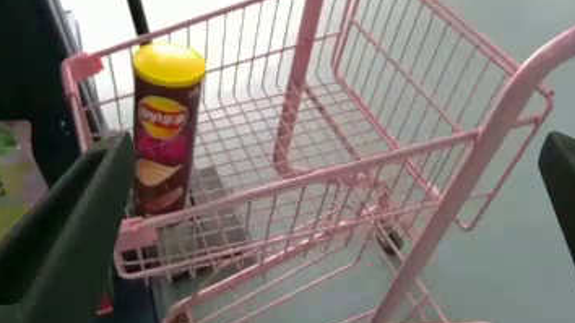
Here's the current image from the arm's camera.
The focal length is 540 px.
**Measured side to side, is the lid larger than 1 inch?
[a] No
[b] Yes**
b

